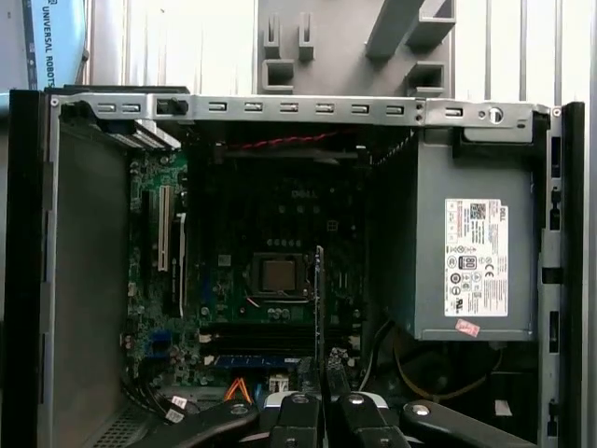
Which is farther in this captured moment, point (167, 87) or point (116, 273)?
point (116, 273)

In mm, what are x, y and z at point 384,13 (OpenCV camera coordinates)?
(77, -190, 323)

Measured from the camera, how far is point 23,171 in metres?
0.23

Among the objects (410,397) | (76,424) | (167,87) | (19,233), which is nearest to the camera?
(19,233)

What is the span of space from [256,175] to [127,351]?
0.736 feet

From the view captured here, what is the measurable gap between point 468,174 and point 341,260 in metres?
0.17

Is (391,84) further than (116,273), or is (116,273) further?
(391,84)

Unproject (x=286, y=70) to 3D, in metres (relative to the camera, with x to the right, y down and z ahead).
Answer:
(-0.010, -0.159, 0.369)

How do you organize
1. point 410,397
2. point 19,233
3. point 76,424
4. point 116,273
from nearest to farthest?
point 19,233 < point 76,424 < point 116,273 < point 410,397

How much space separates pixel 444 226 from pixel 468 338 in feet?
0.25

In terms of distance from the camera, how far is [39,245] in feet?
0.75

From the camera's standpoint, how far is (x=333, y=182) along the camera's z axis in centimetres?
38.5

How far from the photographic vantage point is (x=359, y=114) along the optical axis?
0.23 meters

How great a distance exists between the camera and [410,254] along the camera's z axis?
0.26m

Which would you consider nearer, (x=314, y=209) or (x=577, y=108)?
(x=577, y=108)

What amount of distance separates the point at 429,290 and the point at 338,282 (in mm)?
149

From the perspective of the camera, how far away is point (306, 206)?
0.38m

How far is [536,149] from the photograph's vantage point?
235 millimetres

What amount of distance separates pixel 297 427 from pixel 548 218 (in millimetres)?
220

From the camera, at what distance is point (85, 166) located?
30.7 cm

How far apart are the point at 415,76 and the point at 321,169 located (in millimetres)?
135

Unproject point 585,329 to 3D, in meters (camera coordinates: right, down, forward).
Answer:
(0.181, 0.063, 0.230)

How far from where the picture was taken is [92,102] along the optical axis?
226mm
